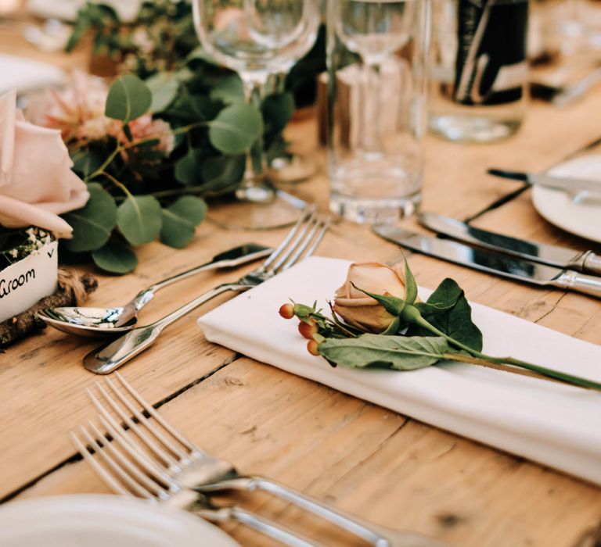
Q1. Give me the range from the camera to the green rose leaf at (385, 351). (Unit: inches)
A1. 23.5 in

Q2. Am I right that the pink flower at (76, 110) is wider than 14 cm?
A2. no

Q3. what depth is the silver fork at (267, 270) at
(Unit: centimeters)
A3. 73.7 cm

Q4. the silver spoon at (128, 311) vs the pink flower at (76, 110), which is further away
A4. the pink flower

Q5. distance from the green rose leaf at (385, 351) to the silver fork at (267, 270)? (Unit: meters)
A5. 0.160 m

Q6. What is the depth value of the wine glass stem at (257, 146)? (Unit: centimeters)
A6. 88.3 cm

